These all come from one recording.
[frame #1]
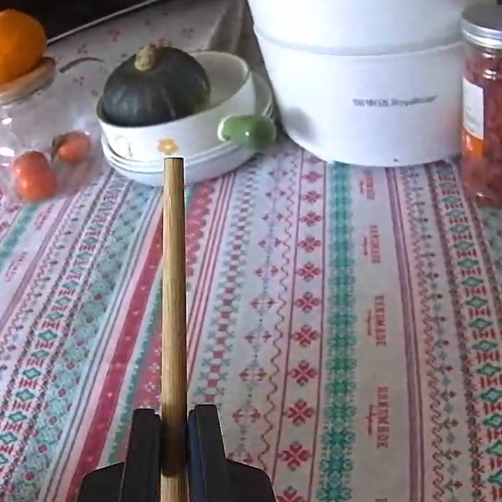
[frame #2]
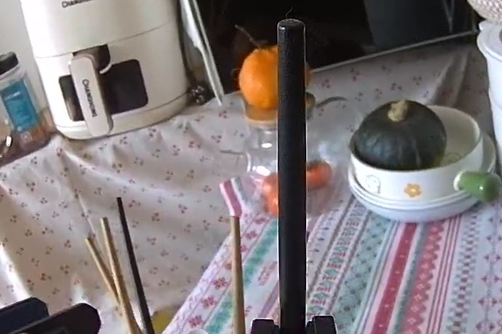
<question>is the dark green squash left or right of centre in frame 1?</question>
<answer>left</answer>
